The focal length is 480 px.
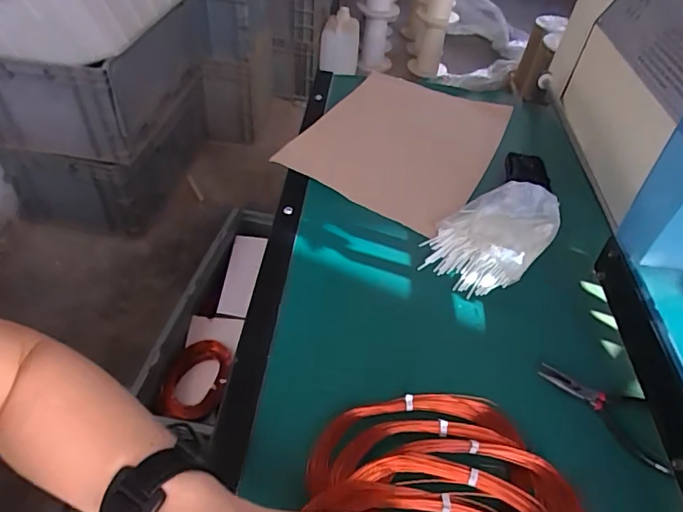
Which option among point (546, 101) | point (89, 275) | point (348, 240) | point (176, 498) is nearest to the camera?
point (176, 498)

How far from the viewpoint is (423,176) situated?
94.3 cm

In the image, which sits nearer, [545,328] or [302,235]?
[545,328]

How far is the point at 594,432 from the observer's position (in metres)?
0.406

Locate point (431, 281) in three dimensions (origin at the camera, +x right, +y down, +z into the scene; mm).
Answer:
(97, 28, 514)

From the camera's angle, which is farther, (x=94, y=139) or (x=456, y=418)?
(x=94, y=139)

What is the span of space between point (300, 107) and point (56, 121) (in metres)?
1.211

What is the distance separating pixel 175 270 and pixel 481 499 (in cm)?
141.1

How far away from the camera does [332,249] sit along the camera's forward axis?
53.3cm

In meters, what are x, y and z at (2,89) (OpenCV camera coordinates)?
(-0.877, -0.432, 1.288)

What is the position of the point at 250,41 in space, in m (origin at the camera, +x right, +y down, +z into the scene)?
(-0.316, -0.752, 1.696)

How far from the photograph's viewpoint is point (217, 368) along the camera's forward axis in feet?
3.450

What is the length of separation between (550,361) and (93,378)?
14.96 inches

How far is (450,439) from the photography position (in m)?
0.372

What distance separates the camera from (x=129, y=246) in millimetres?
1610

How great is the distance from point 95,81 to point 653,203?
123.5cm

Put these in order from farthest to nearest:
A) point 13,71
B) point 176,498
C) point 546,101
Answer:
point 13,71 > point 546,101 > point 176,498

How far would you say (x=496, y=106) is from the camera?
795mm

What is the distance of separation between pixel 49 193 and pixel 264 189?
2.404ft

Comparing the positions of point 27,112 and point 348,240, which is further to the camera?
point 27,112

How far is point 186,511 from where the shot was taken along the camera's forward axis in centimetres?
24.6

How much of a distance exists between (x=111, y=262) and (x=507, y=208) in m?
1.419

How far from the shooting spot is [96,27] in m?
1.179
